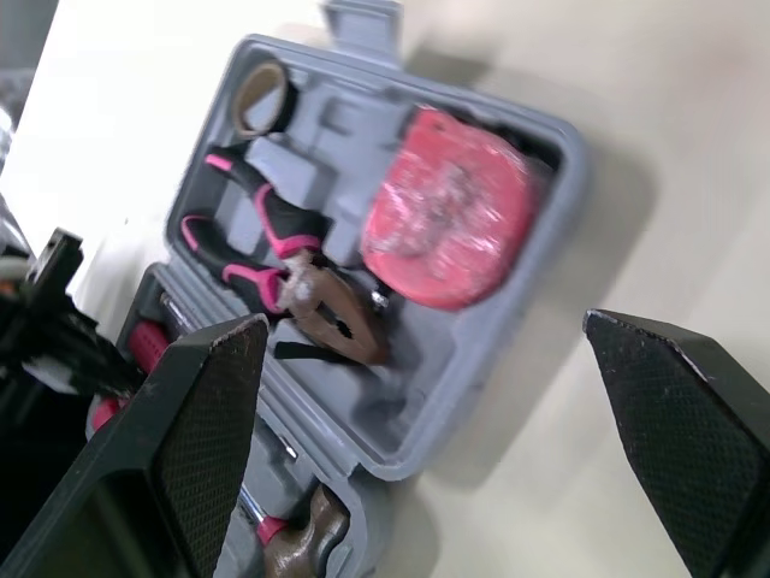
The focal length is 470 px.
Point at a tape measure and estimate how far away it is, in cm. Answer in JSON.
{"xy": [449, 222], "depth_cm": 14.3}
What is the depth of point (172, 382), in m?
0.067
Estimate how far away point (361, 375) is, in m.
0.165
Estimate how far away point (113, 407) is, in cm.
26.5
